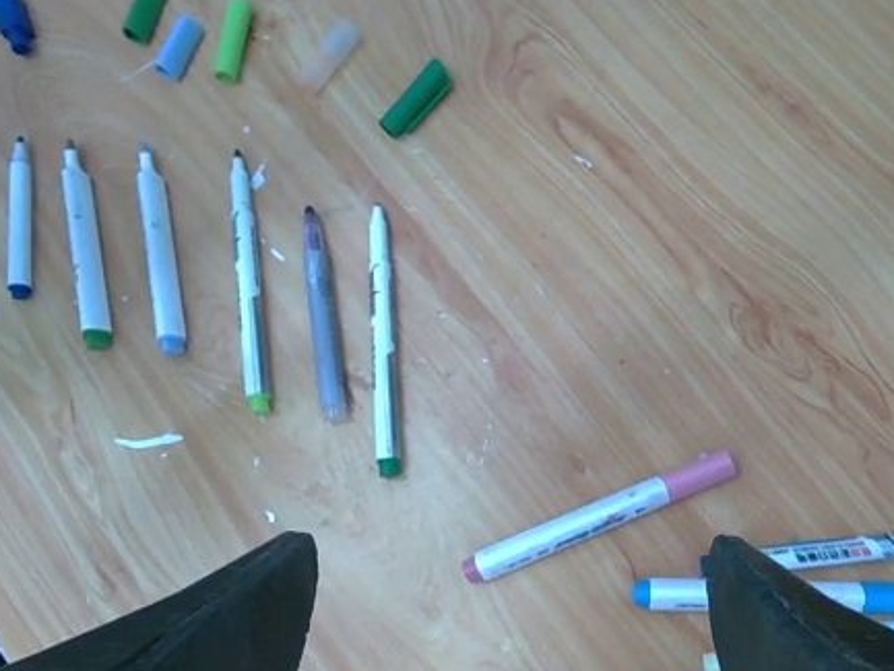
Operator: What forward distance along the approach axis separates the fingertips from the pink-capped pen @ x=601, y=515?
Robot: 0.118m
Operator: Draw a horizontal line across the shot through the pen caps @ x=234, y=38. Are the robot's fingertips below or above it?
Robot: Below
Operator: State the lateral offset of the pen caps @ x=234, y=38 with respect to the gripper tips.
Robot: Left: 0.148m
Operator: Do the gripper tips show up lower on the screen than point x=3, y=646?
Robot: No
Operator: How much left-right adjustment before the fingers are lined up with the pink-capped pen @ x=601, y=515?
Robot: Right: 0.031m
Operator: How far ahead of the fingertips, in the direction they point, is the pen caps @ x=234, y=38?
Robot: 0.332m
